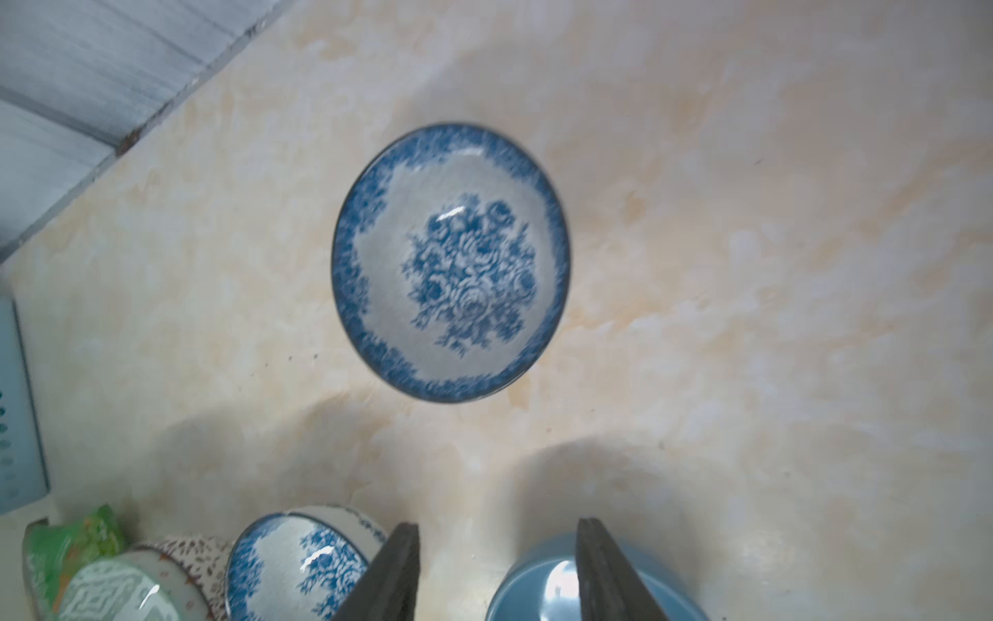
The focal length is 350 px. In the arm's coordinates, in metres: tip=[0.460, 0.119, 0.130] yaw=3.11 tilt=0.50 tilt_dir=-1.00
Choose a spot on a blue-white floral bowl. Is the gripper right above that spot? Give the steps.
Blue-white floral bowl: at (450, 255)
Spot straight below the gripper: (552, 403)
Offset right in the image ≈ -0.064 m
Offset up in the image ≈ 0.082 m
Image right, in the arm's axes = (cos(yaw), sin(yaw)) = (cos(3.11), sin(3.11)) = (-1.000, 0.032)
Image up, in the arm's axes = (-sin(yaw), cos(yaw)) = (-0.032, -1.000)
Move = offset right × image right + offset up × image up = -0.064 × (-1.000, 0.032) + 0.082 × (-0.032, -1.000) = (0.061, -0.084) m
Target = tip + move = (0.460, 0.119) + (0.061, -0.084) = (0.521, 0.035) m
Length of the move = √(0.061² + (-0.084)²) = 0.104 m
Lined up (within 0.02 m)? 0.104 ≥ 0.02, so no
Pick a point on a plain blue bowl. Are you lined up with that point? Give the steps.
Plain blue bowl: at (536, 593)
Spot straight below the gripper: (552, 403)
Offset right in the image ≈ -0.006 m
Offset up in the image ≈ -0.099 m
Image right, in the arm's axes = (cos(yaw), sin(yaw)) = (cos(3.11), sin(3.11)) = (-1.000, 0.032)
Image up, in the arm's axes = (-sin(yaw), cos(yaw)) = (-0.032, -1.000)
Move = offset right × image right + offset up × image up = -0.006 × (-1.000, 0.032) + (-0.099) × (-0.032, -1.000) = (0.009, 0.099) m
Target = tip + move = (0.460, 0.119) + (0.009, 0.099) = (0.469, 0.218) m
Length of the move = √(0.009² + 0.099²) = 0.099 m
Lined up (within 0.02 m)? 0.099 ≥ 0.02, so no
